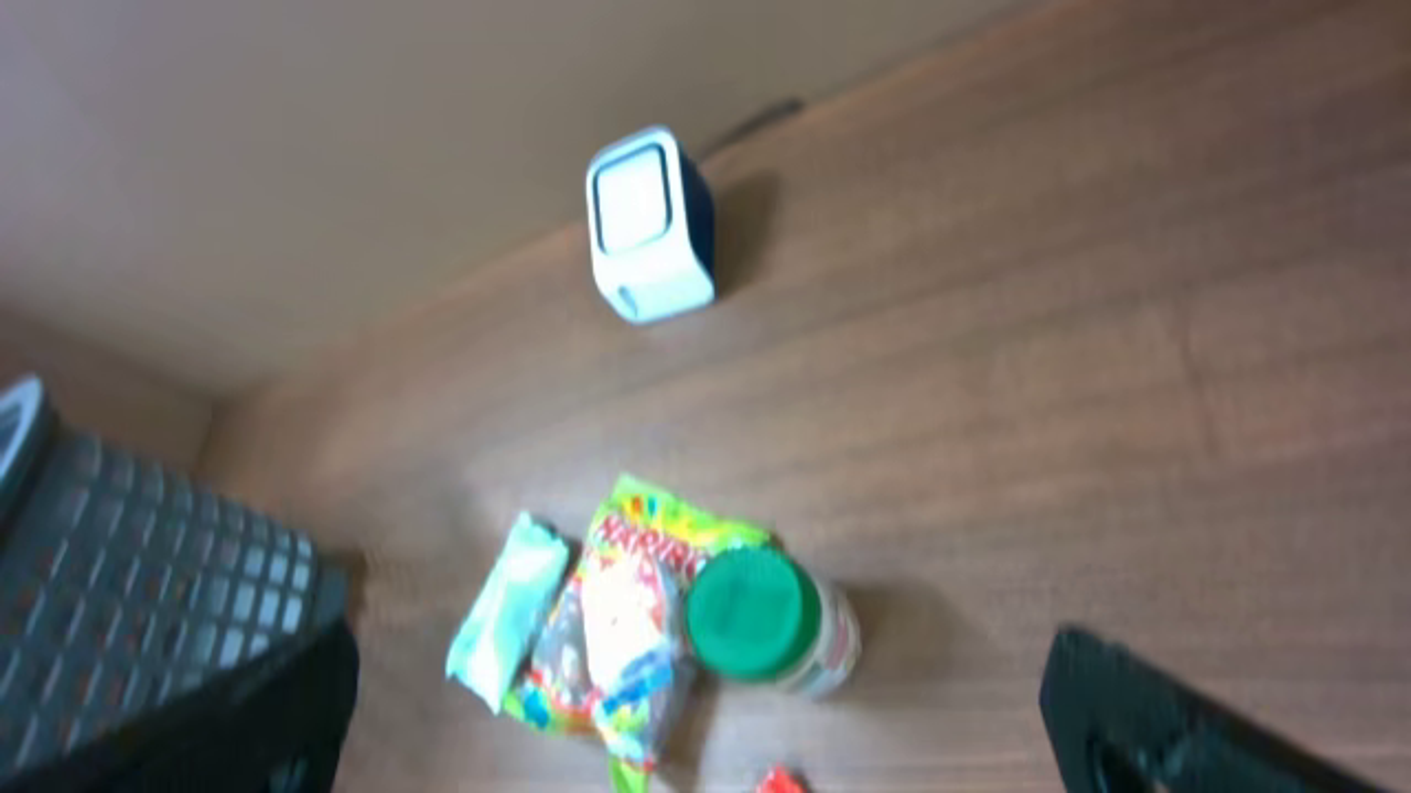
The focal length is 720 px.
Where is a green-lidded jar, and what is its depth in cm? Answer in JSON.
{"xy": [772, 624], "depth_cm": 33.7}
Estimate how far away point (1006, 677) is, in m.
0.35
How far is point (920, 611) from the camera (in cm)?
38.7
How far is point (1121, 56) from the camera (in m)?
0.47
